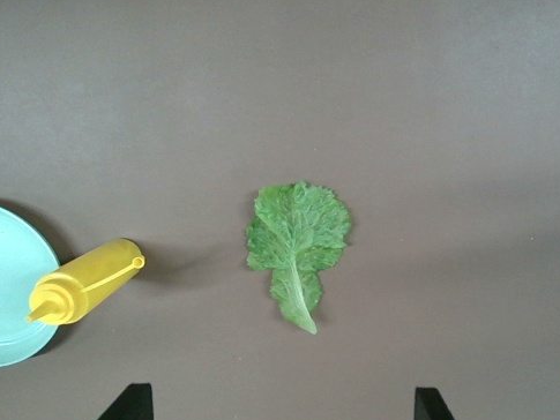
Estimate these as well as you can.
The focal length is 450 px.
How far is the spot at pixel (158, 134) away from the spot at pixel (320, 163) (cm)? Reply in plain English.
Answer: Straight line: 18.0 cm.
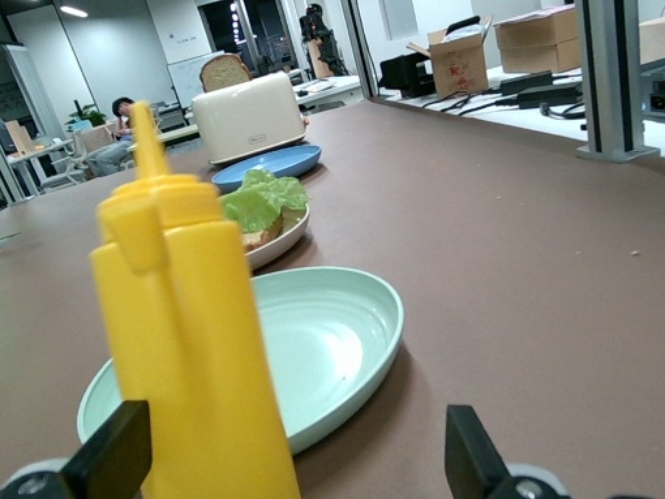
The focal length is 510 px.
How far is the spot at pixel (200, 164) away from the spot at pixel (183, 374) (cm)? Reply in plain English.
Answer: Straight line: 115.4 cm.
